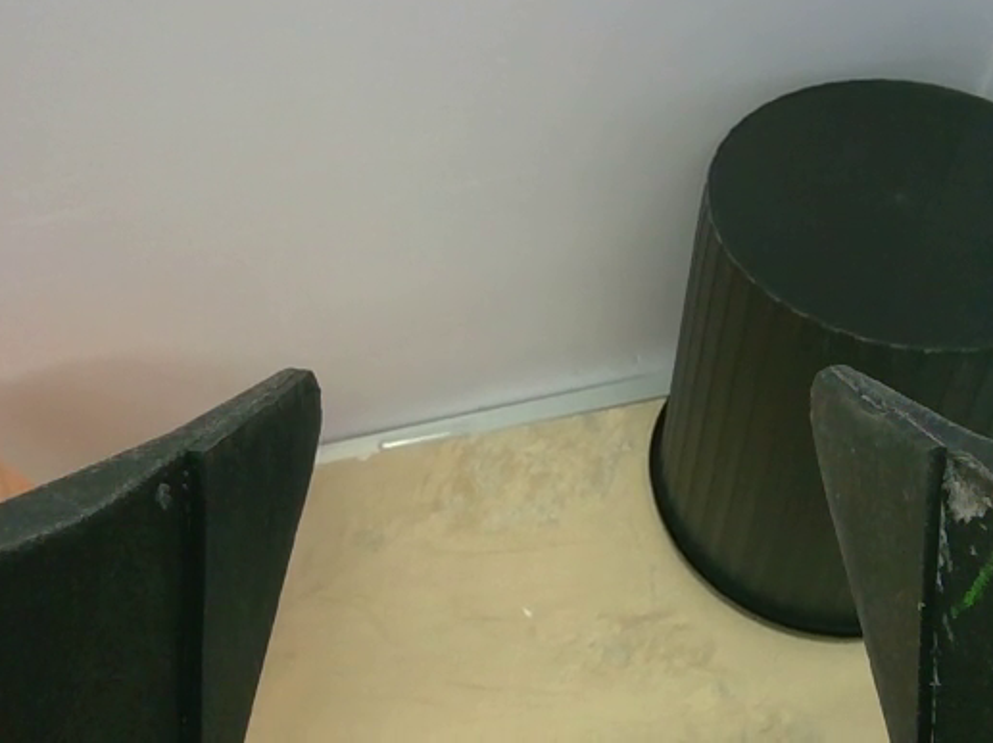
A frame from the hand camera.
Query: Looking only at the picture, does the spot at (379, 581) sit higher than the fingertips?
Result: No.
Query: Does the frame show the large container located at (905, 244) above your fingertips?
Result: Yes.
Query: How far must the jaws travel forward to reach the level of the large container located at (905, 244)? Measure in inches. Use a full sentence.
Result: To be level with the large container located at (905, 244), the gripper must still advance 6.6 in.
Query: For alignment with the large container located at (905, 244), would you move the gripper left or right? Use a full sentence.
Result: Relative to my fingers, the large container located at (905, 244) is on my right.
